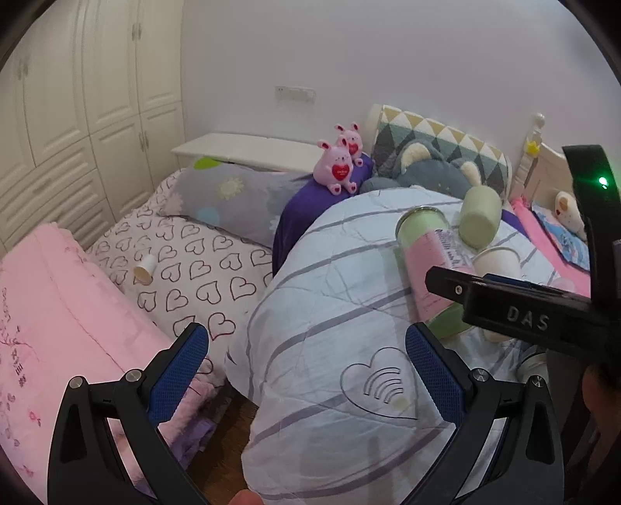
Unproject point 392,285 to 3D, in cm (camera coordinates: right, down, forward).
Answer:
(9.0, 3.1, 23.5)

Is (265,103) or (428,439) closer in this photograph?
(428,439)

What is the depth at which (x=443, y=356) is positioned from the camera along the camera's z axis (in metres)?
0.076

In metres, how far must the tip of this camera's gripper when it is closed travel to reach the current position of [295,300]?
0.086

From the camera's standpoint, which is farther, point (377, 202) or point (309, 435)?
point (377, 202)

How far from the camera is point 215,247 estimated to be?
33.84 inches

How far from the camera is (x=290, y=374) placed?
16.8 cm

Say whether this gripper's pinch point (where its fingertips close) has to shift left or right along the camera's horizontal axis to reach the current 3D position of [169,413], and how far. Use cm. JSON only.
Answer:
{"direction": "left", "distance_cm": 5.0}

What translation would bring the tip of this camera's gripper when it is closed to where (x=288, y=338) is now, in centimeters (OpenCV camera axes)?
(-1.4, 3.4, 5.9)

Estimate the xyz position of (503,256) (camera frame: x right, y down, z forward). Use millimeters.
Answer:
(216, 1, 195)

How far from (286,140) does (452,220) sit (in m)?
1.201

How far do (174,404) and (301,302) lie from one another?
154 mm

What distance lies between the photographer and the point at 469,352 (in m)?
0.179

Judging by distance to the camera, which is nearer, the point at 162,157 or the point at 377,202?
the point at 377,202

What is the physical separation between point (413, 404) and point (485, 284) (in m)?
0.120

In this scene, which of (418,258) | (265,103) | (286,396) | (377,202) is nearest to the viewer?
(286,396)

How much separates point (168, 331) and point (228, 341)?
189 millimetres

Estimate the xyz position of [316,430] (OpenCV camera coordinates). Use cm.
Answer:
(0.8, 12.2, 13.5)

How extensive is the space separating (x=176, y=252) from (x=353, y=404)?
0.869m

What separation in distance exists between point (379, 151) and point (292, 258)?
871 millimetres

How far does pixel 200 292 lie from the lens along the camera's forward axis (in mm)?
713

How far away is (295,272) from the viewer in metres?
0.244

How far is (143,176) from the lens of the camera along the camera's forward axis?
4.402ft

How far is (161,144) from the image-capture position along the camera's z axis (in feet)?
4.527

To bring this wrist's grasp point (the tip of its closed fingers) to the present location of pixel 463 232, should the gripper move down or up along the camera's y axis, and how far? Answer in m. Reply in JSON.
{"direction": "up", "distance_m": 0.070}

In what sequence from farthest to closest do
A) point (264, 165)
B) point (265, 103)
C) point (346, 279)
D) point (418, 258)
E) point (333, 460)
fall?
1. point (265, 103)
2. point (264, 165)
3. point (346, 279)
4. point (418, 258)
5. point (333, 460)

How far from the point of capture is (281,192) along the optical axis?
0.892 m
